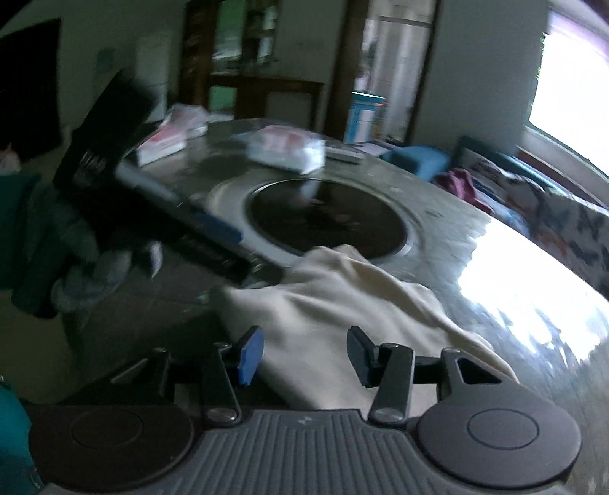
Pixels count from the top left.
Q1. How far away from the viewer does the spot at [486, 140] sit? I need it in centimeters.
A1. 155.4 centimeters

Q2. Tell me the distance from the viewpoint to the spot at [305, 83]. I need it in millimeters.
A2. 2256 millimeters

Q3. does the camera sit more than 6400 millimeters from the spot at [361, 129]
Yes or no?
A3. no

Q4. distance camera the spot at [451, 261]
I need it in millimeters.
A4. 346 millimeters

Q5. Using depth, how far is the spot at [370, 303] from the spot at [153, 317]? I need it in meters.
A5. 0.184 meters

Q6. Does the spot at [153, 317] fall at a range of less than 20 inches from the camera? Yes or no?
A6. yes

